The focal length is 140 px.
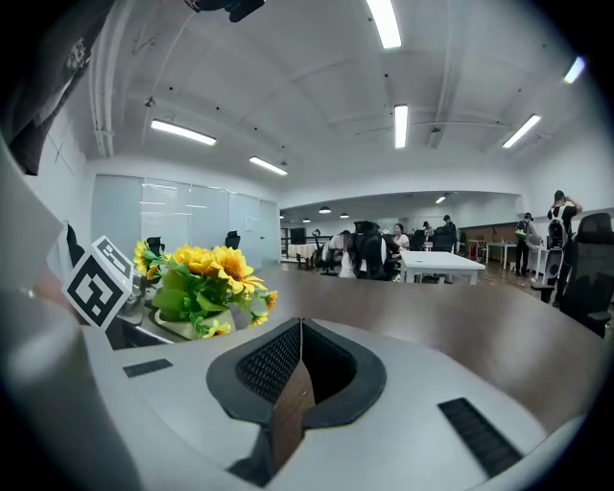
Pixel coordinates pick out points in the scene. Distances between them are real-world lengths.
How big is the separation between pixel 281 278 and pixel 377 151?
15.128 ft

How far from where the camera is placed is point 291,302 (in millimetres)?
437

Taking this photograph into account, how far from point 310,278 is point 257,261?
4.279 meters

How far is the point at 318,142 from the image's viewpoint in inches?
137.20

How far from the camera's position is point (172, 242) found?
2610mm

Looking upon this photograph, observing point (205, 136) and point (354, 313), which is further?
point (205, 136)

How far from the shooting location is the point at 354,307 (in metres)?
0.385

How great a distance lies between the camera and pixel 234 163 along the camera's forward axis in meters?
3.694

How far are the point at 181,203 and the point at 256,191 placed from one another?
2310 mm

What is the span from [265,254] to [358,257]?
11.636 ft

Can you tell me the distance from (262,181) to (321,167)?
206.2 centimetres

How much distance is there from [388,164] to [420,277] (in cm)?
312.2

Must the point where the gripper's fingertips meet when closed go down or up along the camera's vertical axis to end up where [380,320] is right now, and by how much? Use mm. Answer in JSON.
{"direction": "down", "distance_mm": 123}

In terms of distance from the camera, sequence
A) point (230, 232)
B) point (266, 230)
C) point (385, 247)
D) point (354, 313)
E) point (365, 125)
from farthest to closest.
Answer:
point (266, 230)
point (230, 232)
point (365, 125)
point (385, 247)
point (354, 313)

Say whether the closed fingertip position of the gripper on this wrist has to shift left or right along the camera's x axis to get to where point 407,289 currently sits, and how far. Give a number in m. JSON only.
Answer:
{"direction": "right", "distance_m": 0.380}

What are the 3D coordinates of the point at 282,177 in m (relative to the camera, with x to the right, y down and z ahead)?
(-0.922, -2.658, 5.265)

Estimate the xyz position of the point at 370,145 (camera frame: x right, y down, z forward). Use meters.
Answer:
(1.865, -2.941, 3.510)

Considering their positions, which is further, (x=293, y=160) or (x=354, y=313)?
(x=293, y=160)

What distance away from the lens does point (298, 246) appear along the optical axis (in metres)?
4.058

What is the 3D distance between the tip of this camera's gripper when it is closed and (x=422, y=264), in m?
1.174

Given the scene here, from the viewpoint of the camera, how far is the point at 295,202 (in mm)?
5118

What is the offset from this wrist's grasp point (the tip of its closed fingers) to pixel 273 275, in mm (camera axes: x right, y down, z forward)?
(-162, 99, 632)

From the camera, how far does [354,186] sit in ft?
13.224

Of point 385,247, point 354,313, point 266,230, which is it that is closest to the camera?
point 354,313

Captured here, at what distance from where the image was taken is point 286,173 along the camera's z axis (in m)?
3.778

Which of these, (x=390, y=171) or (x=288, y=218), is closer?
(x=390, y=171)

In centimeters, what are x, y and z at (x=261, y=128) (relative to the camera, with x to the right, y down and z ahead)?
(-108.1, -283.3, 285.2)
